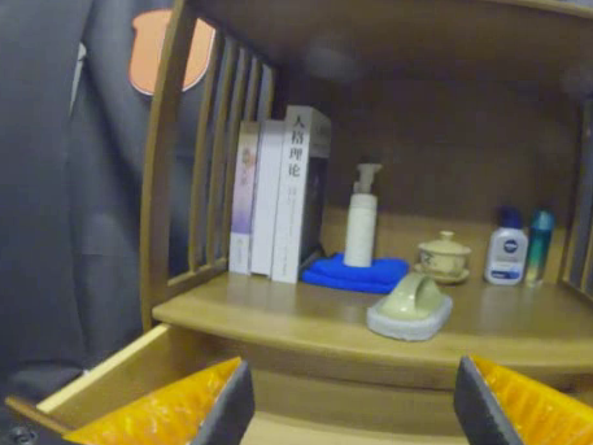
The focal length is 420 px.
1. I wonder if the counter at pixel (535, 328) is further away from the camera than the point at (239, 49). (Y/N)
N
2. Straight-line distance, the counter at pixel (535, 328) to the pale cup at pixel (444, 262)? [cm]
20.4 centimetres
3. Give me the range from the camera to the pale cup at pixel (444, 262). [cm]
58.2 centimetres
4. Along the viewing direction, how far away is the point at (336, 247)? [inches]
27.0 inches
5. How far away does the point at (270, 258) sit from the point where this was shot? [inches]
22.3 inches
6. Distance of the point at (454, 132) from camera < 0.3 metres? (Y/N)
N
